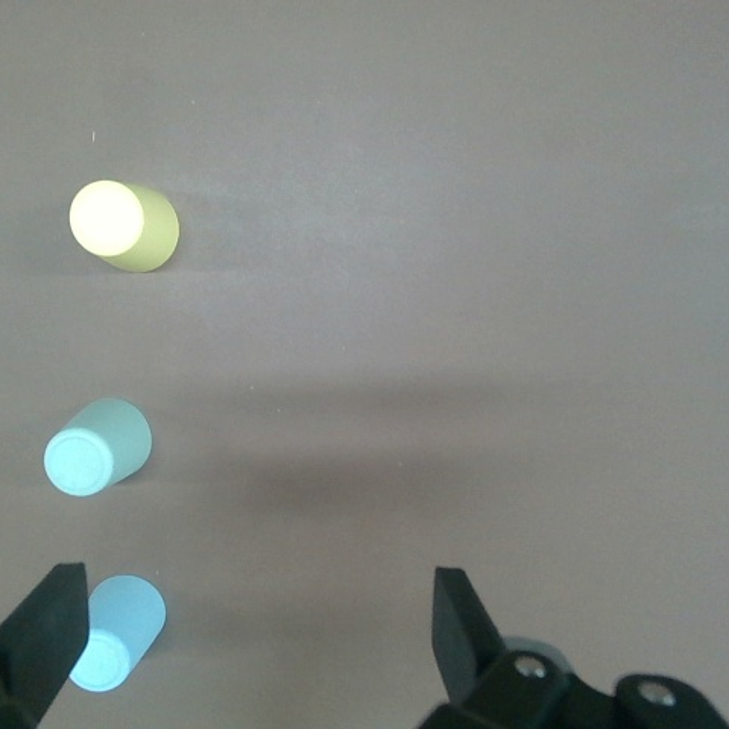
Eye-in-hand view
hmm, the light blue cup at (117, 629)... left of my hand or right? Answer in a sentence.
It's left for the light blue cup at (117, 629).
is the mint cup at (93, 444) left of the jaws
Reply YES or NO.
YES
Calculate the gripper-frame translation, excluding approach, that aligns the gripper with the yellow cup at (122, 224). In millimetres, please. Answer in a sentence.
The move is 125 millimeters left and 134 millimeters up.
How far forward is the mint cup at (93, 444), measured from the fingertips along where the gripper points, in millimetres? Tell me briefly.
302 millimeters.
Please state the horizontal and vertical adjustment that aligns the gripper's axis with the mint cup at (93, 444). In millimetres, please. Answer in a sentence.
The alignment correction needed for the mint cup at (93, 444) in the gripper's frame is 155 millimeters left and 37 millimeters down.
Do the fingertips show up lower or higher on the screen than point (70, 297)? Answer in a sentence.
The fingertips are lower in the image.
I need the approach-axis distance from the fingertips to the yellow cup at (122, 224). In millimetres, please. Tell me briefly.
298 millimeters more.
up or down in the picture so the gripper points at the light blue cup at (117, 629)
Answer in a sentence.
That's a move down.
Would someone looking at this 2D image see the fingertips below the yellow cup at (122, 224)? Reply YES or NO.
YES.
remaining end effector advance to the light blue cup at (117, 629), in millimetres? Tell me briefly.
About 316 millimeters along the axis.
